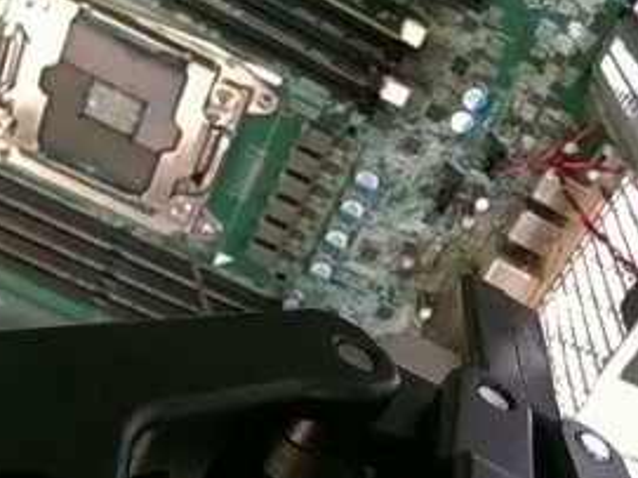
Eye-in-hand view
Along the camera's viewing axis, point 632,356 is 0.203 meters out.
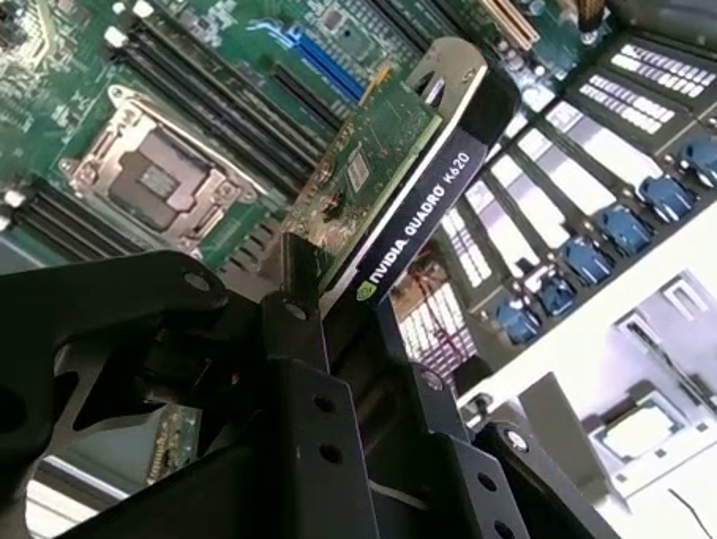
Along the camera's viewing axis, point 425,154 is 0.126 meters out.
